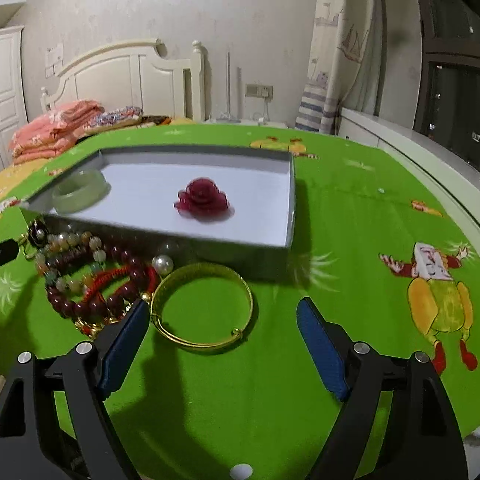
For my lab report, what is the width of the red flower at pixel (202, 199) (cm)? Number only.
Answer: 4.3
Any idea how far the red flower at pixel (202, 199) is from the green bedspread at pixel (189, 415) (cm)? Number only.
Answer: 16.0
